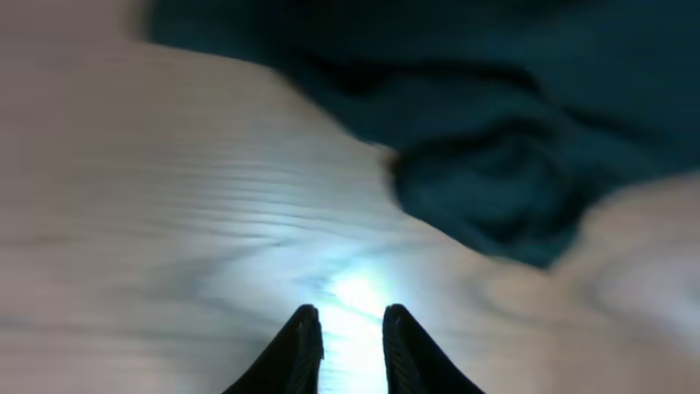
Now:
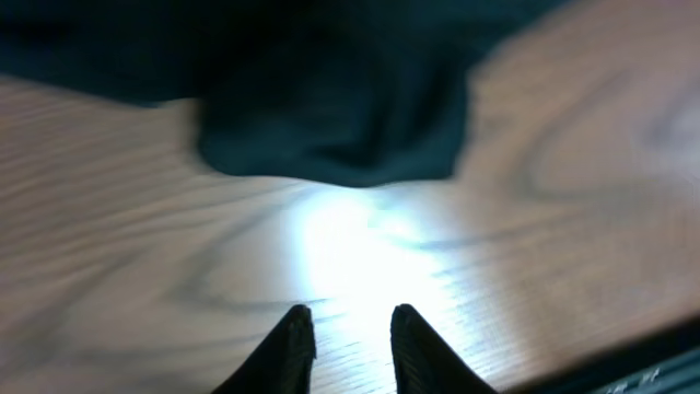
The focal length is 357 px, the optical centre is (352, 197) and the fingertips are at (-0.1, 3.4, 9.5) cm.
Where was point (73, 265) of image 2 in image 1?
[249, 232]
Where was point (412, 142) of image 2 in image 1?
[542, 236]
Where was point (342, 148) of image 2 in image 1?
[489, 223]
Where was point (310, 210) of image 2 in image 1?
[436, 256]
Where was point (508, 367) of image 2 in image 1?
out of view
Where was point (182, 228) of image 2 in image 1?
[338, 235]
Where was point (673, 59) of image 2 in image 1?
out of view
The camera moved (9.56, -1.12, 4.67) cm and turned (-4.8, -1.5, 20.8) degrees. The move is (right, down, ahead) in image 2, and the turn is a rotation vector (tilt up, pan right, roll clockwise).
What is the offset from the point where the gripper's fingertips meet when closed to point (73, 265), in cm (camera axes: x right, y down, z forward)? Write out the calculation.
In image 1: (249, 232)
Lens distortion: small
Corrected for the turn = (249, 232) rotated by (4.8, 1.5, -20.8) degrees = (273, 235)
Parallax in x = 273 - 73 = 200 px
Pixels from centre = 273 - 352 = -79 px
Depth = (focal length * move right - pixels from centre * move ahead) / parallax = (357 * 9.56 - (-79) * 4.67) / 200 = (3412.92 - (-368.93)) / 200 = 3781.85 / 200 = 18.9 cm
Right of the camera: about -15.0 cm
Down from the camera: about 3.6 cm
Offset = (right, down, depth) - fingertips = (-15.0, 3.6, 18.9) - (-0.1, 3.4, 9.5) = (-14.9, 0.2, 9.4) cm
Between the fingers? no
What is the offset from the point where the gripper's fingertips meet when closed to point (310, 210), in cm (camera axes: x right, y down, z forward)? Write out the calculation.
In image 1: (436, 256)
Lens distortion: small
Corrected for the turn = (436, 256) rotated by (4.8, 1.5, -20.8) degrees = (455, 191)
Parallax in x = 455 - 310 = 145 px
Pixels from centre = 455 - 352 = 103 px
Depth = (focal length * move right - pixels from centre * move ahead) / parallax = (357 * 9.56 - 103 * 4.67) / 145 = (3412.92 - 481.01) / 145 = 2931.91 / 145 = 20.2 cm
Right of the camera = (x - centre x) * depth / focal length = (310 - 352) * 20.2 / 357 = -2.4 cm
Down from the camera = (y - centre y) * depth / focal length = (210 - 197) * 20.2 / 357 = 0.7 cm
Offset = (right, down, depth) - fingertips = (-2.4, 0.7, 20.2) - (-0.1, 3.4, 9.5) = (-2.3, -2.7, 10.7) cm
Between the fingers? no
